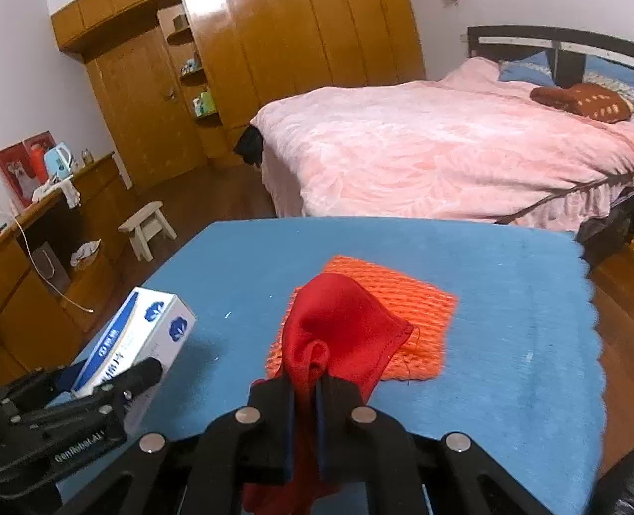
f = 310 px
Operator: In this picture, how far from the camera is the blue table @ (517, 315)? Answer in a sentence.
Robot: From the viewpoint of this photo, the blue table @ (517, 315) is 9.4 inches away.
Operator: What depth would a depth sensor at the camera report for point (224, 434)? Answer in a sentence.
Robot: The z-distance from the camera to point (224, 434) is 2.7 inches.
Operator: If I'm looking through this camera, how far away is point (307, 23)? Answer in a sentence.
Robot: The z-distance from the camera to point (307, 23) is 91.7 inches.
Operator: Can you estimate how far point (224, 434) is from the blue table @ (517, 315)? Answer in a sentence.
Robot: The distance from the blue table @ (517, 315) to point (224, 434) is 10.7 inches.
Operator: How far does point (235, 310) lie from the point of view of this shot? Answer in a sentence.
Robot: Measured from the camera, point (235, 310) is 13.0 inches away.
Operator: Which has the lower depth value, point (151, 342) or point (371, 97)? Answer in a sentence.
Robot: Depth-wise, of point (151, 342) and point (371, 97), the nearer is point (151, 342).
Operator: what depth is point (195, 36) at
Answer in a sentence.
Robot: Point (195, 36) is at a depth of 83.5 inches.
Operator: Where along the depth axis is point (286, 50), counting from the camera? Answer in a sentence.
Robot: Relative to the camera, point (286, 50) sits at a depth of 96.0 inches.
